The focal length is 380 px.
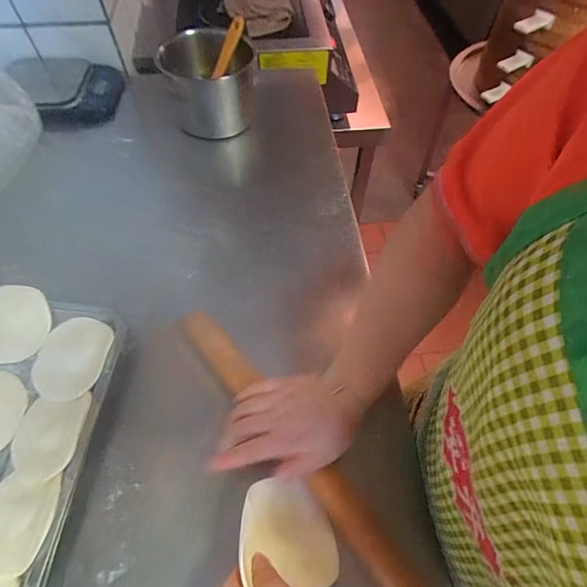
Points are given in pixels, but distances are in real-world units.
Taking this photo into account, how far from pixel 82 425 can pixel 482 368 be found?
1.222ft

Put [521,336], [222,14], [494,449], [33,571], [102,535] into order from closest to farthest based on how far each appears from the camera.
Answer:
[521,336], [494,449], [33,571], [102,535], [222,14]

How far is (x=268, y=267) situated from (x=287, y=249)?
0.036m

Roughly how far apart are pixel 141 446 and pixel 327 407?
0.201 m

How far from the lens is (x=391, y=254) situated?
0.397 m

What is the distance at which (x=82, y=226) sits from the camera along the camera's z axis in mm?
550

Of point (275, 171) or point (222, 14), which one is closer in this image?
point (275, 171)

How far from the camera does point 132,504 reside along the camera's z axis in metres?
0.375

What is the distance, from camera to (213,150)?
0.642 m

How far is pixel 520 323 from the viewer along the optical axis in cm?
17.3

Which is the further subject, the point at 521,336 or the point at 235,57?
the point at 235,57

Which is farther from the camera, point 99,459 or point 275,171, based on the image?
point 275,171

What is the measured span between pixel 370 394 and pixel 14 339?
408mm

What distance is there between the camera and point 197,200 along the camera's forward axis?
577 millimetres

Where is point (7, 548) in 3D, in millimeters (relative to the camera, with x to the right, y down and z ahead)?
(-254, 226, 336)

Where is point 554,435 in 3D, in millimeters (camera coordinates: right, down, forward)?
(107, 58, 155)

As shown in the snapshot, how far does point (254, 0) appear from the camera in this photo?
0.849 m

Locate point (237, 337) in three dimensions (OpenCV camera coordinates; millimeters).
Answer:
(-66, 51, 440)

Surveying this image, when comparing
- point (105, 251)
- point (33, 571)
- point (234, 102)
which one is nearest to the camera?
point (33, 571)

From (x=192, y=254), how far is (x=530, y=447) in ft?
1.472

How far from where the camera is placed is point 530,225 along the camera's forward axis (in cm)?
19.1

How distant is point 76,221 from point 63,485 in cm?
36.0

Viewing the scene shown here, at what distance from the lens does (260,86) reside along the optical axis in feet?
2.518
